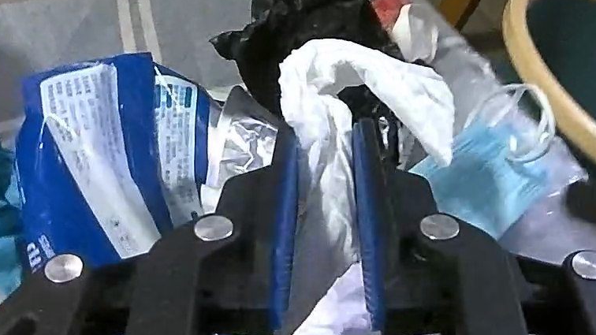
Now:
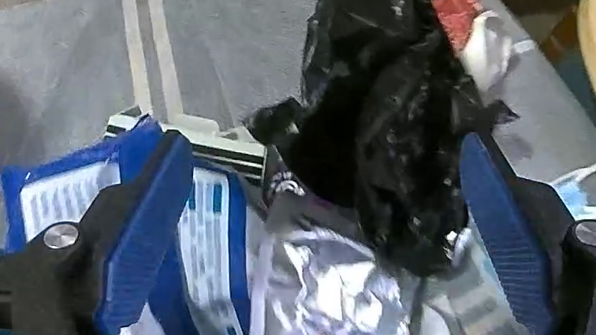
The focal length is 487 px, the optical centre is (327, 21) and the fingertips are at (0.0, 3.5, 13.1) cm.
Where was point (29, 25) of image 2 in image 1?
[39, 15]
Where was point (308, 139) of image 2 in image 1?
[257, 50]
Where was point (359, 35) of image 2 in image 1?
out of view
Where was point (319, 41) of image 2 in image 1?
out of view
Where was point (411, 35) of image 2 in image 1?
out of view
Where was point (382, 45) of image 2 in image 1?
out of view
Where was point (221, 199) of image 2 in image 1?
[190, 98]
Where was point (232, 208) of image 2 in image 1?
[198, 106]
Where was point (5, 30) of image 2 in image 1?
[18, 17]
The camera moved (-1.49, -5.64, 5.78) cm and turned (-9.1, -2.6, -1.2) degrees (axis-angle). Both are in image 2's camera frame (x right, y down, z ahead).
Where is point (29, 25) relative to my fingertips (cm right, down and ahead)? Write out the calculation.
In image 1: (39, 15)
Lens distortion: large, but it has little effect on this depth
With the camera's turn undone = (39, 15) rotated by (9.1, 2.6, 1.2) degrees = (65, -68)
Parallax in y = -68 − 25 = -93 px
Pixels from centre = -68 − 21 = -89 px
Depth = (focal length × move down − pixels from centre × move ahead) / parallax = (487 × (-5.64) − (-89) × 5.78) / (-93) = (-2746.68 − (-514.42)) / (-93) = -2232.26 / (-93) = 24.0 cm
Right of the camera ≈ -17.0 cm
Down from the camera ≈ 0.3 cm
From the fingertips = (right, down, depth) − fingertips = (-17.0, 0.3, 24.0) − (0.0, 3.5, 13.1) = (-17.0, -3.2, 10.9) cm
If I closed now, would that point be between the fingertips? no
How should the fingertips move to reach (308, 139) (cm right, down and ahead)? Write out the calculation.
In image 1: (257, 50)
Lens distortion: small
With the camera's turn undone = (257, 50) rotated by (9.1, 2.6, 1.2) degrees = (279, -29)
Parallax in y = -29 − 139 = -168 px
Pixels from centre = -29 − 21 = -50 px
Depth = (focal length × move down − pixels from centre × move ahead) / parallax = (487 × (-5.64) − (-50) × 5.78) / (-168) = (-2746.68 − (-289)) / (-168) = -2457.68 / (-168) = 14.6 cm
Right of the camera = (x − centre x) × depth / focal length = (308 − 327) × 14.6 / 487 = -0.6 cm
Down from the camera = (y − centre y) × depth / focal length = (139 − 21) × 14.6 / 487 = 3.5 cm
From the fingertips = (right, down, depth) − fingertips = (-0.6, 3.5, 14.6) − (0.0, 3.5, 13.1) = (-0.6, 0.0, 1.5) cm
If I closed now, would that point be between the fingertips? maybe
